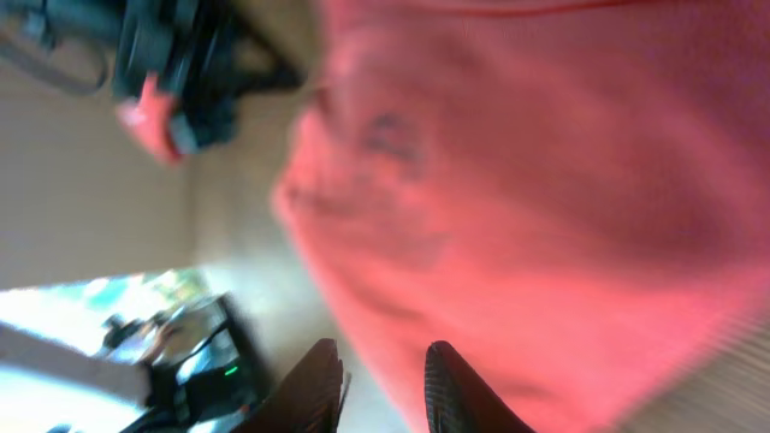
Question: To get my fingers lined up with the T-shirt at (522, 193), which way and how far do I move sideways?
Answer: The left-right offset of the T-shirt at (522, 193) with respect to the end effector is 0.056 m to the right.

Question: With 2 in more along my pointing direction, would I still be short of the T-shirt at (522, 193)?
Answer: Yes.

